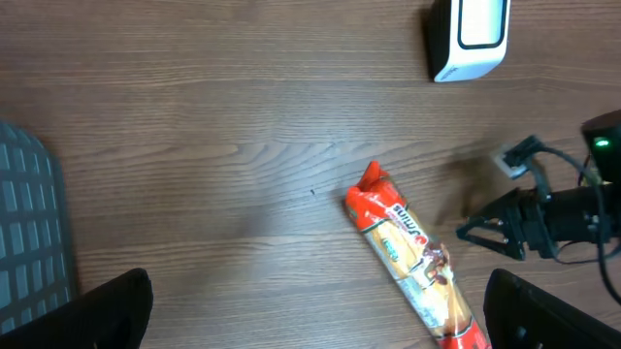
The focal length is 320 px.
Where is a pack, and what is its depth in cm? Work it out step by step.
Pixel: (412, 257)
Endpoints: (394, 280), (443, 246)
Size in the image = sqrt((443 - 394)^2 + (280 - 246)^2) = 60 px
True size: about 7.8 cm
Distance = focal length * true size / size in the image = 320 * 7.8 / 60 = 41.6 cm
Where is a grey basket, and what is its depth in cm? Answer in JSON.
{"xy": [28, 233], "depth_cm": 27.8}
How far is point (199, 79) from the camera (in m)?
0.419
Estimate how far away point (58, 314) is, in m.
0.064
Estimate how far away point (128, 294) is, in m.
0.080
